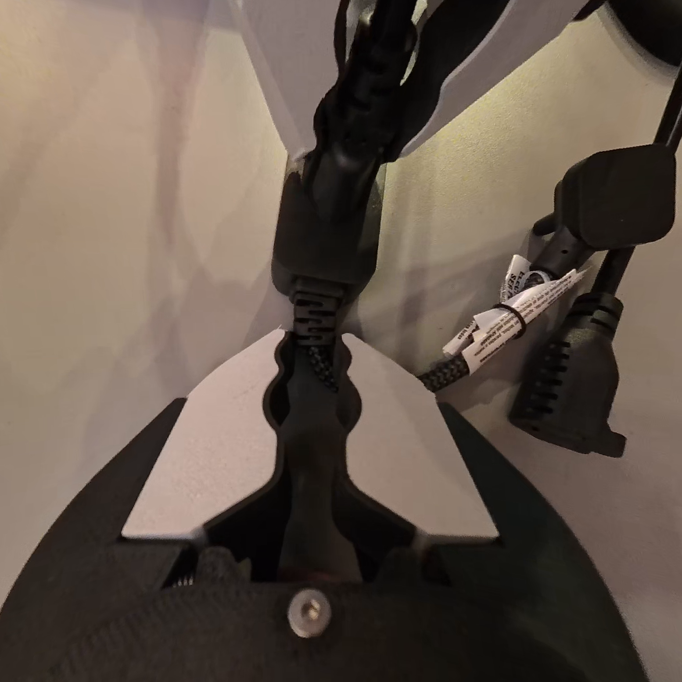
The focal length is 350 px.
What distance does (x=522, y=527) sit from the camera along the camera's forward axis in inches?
2.53

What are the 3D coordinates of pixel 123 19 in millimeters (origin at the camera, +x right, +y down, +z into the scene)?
(-99, -143, 163)

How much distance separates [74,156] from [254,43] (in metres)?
0.12

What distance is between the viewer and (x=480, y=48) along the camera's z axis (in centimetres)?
8.5

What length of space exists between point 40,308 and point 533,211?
8.64 inches

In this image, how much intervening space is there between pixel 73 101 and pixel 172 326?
0.351ft

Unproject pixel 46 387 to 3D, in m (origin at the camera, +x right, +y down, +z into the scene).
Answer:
(-0.109, 0.017, 0.119)

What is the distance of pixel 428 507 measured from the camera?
0.217 ft

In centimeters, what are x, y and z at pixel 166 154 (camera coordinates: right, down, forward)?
(-7.6, -7.9, 15.2)

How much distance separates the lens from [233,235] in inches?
5.88

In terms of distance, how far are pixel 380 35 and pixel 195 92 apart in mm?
113

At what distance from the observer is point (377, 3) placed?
85mm

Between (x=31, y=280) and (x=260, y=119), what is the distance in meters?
0.12

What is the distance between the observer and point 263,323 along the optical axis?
0.14 metres

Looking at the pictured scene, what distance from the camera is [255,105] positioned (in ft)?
0.55

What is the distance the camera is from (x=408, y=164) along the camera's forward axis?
177 millimetres

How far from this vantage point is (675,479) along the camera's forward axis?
6.53 inches
